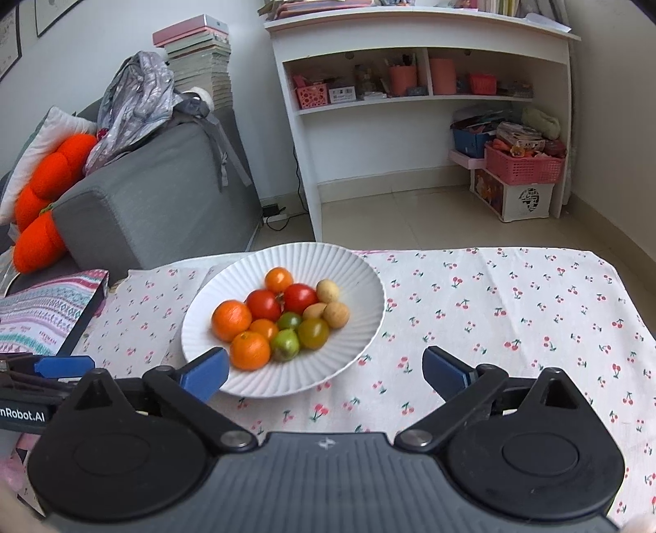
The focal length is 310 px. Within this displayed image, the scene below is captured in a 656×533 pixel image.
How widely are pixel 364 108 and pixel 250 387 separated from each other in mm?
1188

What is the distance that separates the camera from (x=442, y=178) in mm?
1275

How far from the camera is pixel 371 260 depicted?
1.290 feet

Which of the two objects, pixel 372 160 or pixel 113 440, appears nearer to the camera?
pixel 113 440

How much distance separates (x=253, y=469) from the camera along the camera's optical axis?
0.045 metres

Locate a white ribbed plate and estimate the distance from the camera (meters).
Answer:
(286, 386), 0.230 meters

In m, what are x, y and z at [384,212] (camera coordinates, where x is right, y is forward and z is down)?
(0.238, 1.194, -0.267)

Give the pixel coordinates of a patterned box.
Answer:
[45, 312]

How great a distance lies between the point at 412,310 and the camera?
1.046ft

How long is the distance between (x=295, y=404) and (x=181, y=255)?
48.5 centimetres

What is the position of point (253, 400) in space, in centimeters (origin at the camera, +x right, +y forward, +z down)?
(-6.7, 26.6, 11.4)

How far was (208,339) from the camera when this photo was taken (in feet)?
0.963

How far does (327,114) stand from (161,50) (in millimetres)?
726

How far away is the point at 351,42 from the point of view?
0.626 m

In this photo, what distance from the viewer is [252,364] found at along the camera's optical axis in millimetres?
255

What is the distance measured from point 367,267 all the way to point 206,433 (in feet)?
0.916

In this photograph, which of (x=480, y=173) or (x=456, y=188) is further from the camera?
(x=456, y=188)

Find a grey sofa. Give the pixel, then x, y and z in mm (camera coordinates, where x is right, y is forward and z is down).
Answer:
(155, 205), at (-337, 526, -146)

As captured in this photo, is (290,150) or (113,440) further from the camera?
(290,150)

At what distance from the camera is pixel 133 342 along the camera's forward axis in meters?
0.353
